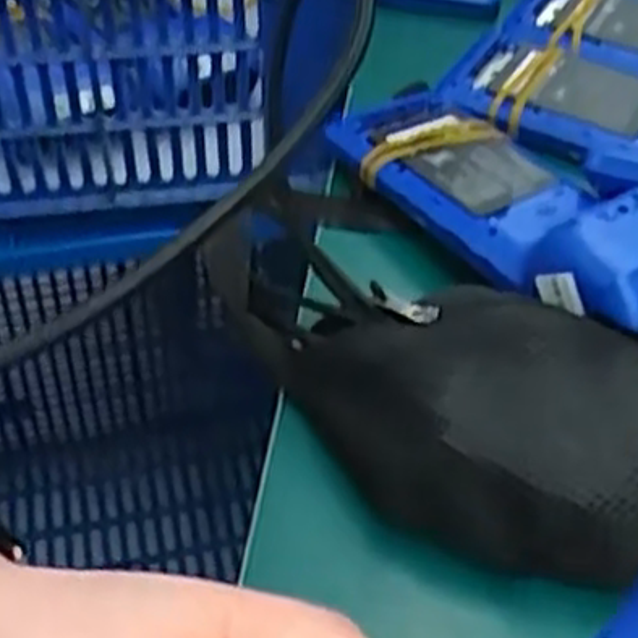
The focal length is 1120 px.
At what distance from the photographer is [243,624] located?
0.23 m

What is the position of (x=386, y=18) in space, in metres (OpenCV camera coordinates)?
(0.042, -0.189, 0.695)

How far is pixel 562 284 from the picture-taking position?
0.47 m

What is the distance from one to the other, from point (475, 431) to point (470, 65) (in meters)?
0.29

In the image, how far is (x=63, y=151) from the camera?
25.51 inches

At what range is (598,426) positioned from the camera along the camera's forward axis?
404 millimetres

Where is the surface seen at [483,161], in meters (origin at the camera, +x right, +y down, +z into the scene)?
(0.084, -0.080, 0.562)

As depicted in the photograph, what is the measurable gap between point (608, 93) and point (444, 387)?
28.2 cm

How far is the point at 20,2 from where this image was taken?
0.57 metres

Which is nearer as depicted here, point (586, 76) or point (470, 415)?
point (470, 415)

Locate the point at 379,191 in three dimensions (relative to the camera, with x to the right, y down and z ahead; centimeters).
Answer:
(3.1, -6.5, 56.7)

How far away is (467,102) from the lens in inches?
24.33

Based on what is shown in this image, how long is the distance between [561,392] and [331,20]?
1.018 ft

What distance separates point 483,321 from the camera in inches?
17.56

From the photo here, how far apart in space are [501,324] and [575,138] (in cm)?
19.8

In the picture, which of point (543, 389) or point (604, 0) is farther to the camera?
point (604, 0)

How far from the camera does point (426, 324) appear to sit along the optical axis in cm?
45.1

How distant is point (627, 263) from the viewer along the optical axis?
448 millimetres

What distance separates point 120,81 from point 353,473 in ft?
0.91

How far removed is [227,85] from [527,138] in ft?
0.57

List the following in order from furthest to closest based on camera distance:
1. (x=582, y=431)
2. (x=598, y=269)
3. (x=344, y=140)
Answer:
1. (x=344, y=140)
2. (x=598, y=269)
3. (x=582, y=431)

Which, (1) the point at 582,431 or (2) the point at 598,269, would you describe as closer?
(1) the point at 582,431

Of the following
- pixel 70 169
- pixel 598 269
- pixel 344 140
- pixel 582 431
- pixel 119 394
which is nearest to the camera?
pixel 582 431
